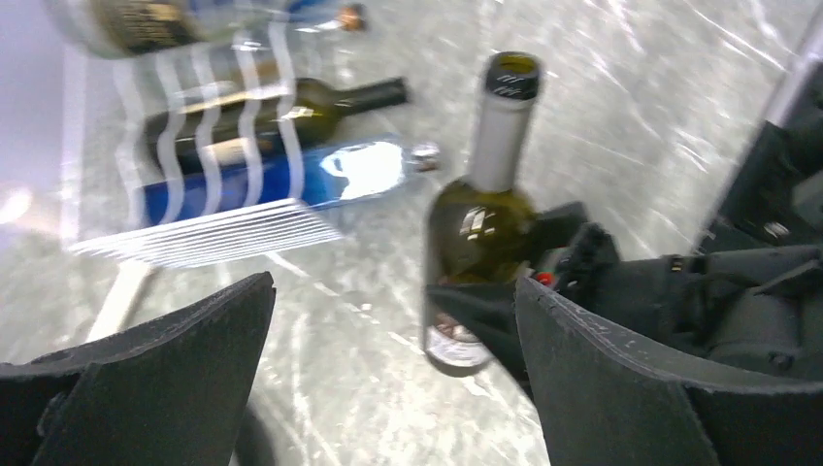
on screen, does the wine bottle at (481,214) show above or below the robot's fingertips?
above
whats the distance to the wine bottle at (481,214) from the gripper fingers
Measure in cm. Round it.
roughly 12cm
